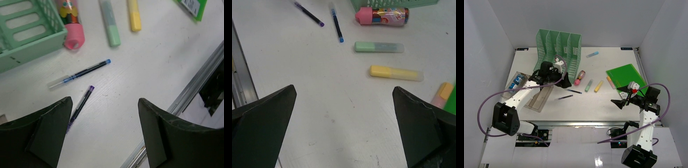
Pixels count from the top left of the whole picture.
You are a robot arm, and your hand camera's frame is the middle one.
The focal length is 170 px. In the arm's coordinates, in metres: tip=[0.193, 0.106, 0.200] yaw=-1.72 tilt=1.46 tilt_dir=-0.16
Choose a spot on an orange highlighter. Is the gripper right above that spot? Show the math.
Orange highlighter: pixel (442, 93)
Going straight down, the gripper lands at: (337, 137)
Offset right in the image ≈ 0.210 m
Offset up in the image ≈ 0.086 m
Image right, in the arm's axes = (cos(yaw), sin(yaw)) = (cos(-1.72), sin(-1.72)) = (-0.149, -0.989)
Image up, in the arm's axes = (-sin(yaw), cos(yaw)) = (0.989, -0.149)
Move = offset right · image right + offset up · image up = 0.210 · (-0.149, -0.989) + 0.086 · (0.989, -0.149) = (0.054, -0.221) m
Target = tip + move = (0.193, 0.106) + (0.054, -0.221) = (0.247, -0.115) m
Distance to move = √(0.054² + (-0.221)²) = 0.228 m
Lined up (within 0.02 m)? 0.228 ≥ 0.02, so no
